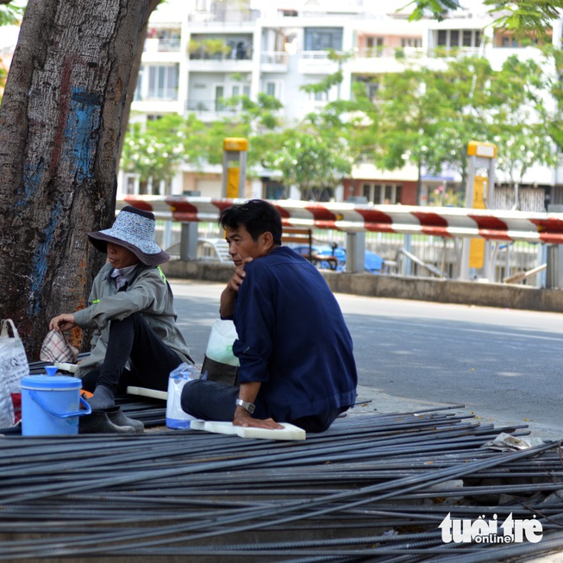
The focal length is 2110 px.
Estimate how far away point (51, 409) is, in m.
8.583
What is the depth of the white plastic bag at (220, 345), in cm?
988.3
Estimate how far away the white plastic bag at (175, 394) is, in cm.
966.5
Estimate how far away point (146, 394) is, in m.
10.693
